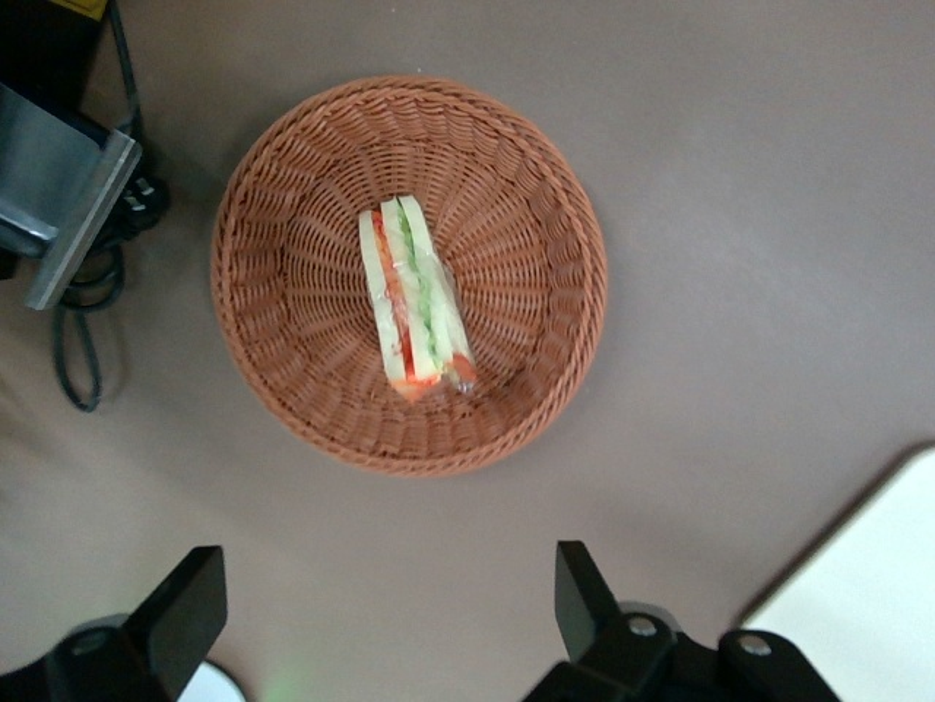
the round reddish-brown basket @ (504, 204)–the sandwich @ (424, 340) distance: 0.137 meters.
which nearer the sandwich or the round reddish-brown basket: The sandwich.
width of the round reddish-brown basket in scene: 0.290 meters.
